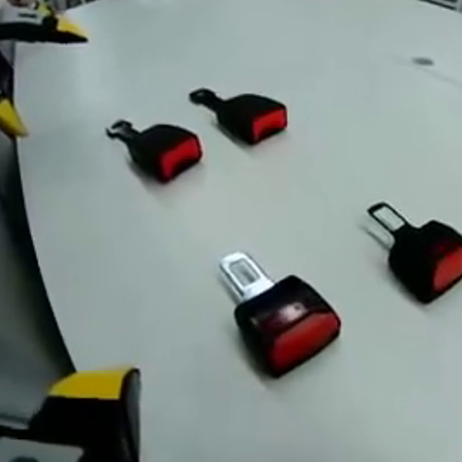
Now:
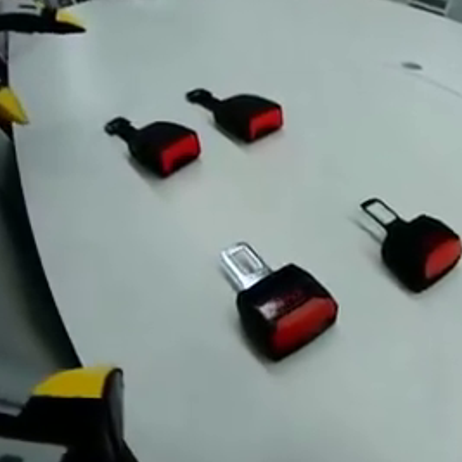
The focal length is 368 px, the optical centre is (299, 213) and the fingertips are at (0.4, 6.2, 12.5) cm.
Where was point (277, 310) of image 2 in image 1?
[276, 325]
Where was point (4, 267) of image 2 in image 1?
[5, 279]
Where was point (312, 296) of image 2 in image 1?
[313, 311]
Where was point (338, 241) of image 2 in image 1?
[343, 249]
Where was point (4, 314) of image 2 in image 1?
[3, 328]
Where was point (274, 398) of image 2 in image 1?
[274, 415]
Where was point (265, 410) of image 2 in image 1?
[264, 426]
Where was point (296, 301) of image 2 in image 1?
[297, 316]
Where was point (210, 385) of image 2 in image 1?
[208, 400]
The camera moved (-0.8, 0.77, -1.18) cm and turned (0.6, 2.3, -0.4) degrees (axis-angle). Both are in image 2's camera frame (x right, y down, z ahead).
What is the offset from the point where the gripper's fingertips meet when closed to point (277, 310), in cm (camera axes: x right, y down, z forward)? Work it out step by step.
In image 1: (276, 325)
Lens distortion: too large to triangulate
Depth by eye ≈ 20.4 cm
Right of the camera = (x - centre x) × depth / focal length = (277 - 299) × 20.4 / 368 = -1.2 cm
Down from the camera = (y - centre y) × depth / focal length = (310 - 213) × 20.4 / 368 = 5.4 cm
Offset = (right, down, depth) - fingertips = (-1.2, 5.4, 20.4) - (0.4, 6.2, 12.5) = (-1.6, -0.8, 7.9) cm
Would the fingertips close on that exact spot? no
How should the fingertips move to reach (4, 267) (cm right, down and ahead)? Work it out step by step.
In image 1: (5, 279)
Lens distortion: too large to triangulate
Depth by eye ≈ 22.9 cm
Right of the camera ≈ -24.4 cm
Down from the camera ≈ 4.5 cm
Offset = (right, down, depth) - fingertips = (-24.4, 4.5, 22.9) - (0.4, 6.2, 12.5) = (-24.8, -1.7, 10.4) cm
Would the fingertips close on that exact spot? no
